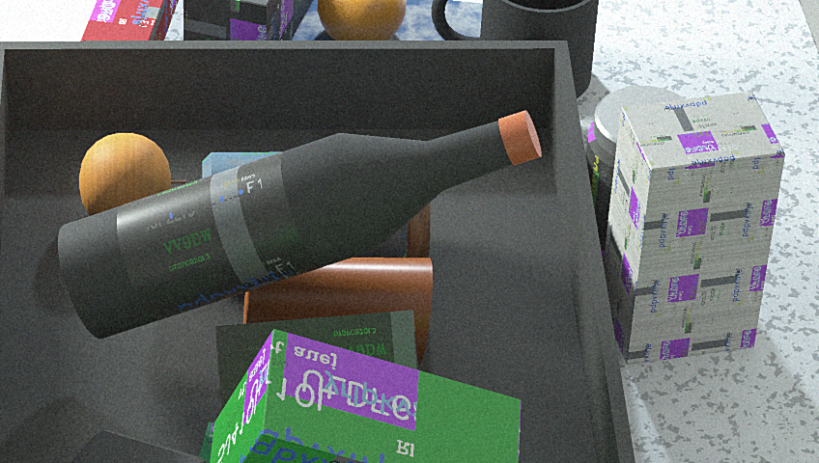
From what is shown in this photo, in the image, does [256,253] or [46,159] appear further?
[46,159]

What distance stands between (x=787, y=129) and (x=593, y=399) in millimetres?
348

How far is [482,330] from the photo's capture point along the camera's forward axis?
1933 millimetres

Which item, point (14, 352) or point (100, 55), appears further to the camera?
point (100, 55)

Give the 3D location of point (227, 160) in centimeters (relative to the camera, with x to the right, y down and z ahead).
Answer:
(-11.9, -4.7, 192.9)

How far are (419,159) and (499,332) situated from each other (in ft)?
0.607

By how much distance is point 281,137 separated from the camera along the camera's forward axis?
6.815 ft

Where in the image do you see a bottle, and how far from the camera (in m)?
[268, 220], 1.791 m

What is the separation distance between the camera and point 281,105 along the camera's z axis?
207.0 cm

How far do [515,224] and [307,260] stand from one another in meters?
0.252

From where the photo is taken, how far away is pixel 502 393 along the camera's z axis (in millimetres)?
1888

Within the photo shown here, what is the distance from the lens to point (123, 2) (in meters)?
2.134

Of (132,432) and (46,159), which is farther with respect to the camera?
(46,159)

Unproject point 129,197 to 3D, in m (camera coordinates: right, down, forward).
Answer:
(-0.186, -0.023, 1.950)

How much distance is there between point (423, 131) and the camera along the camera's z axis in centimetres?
208.9

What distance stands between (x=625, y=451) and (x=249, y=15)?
1.641ft

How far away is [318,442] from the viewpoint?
159.7 cm

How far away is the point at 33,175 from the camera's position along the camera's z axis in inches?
80.09
